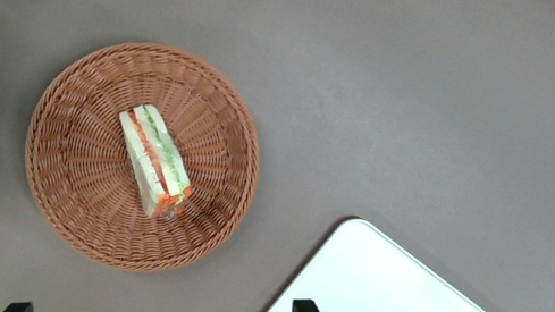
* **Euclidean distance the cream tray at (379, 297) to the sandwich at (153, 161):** 41.6 centimeters
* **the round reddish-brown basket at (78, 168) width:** 29.2 centimeters
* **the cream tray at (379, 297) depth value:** 67.1 centimeters
